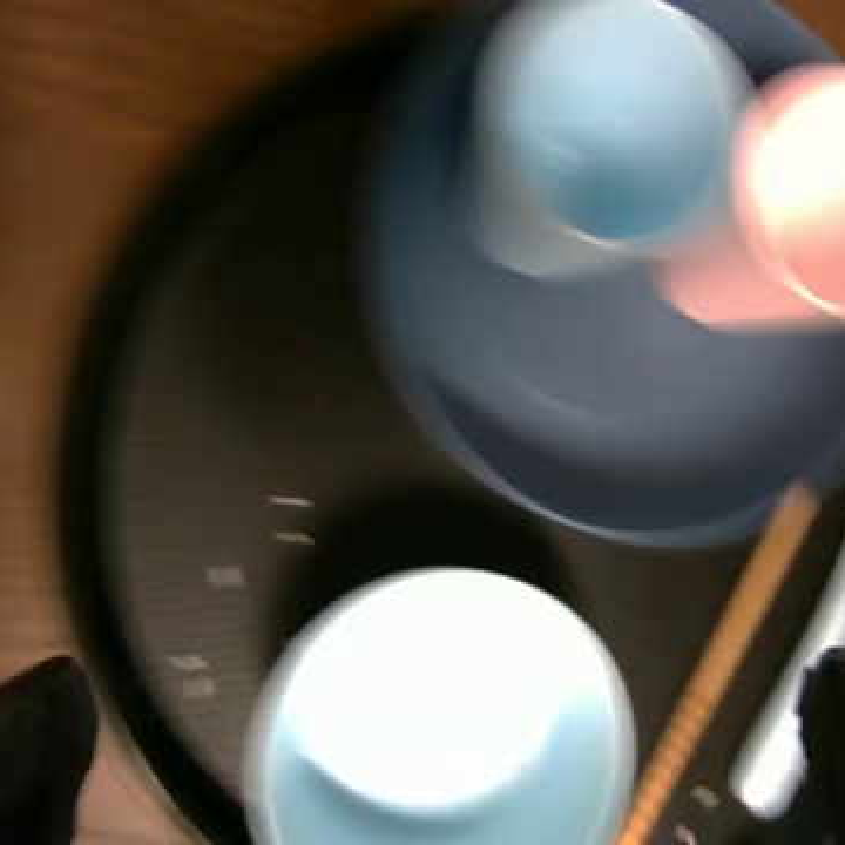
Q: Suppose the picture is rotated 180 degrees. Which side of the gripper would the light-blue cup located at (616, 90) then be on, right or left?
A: left
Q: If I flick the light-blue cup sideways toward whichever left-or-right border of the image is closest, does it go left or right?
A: right
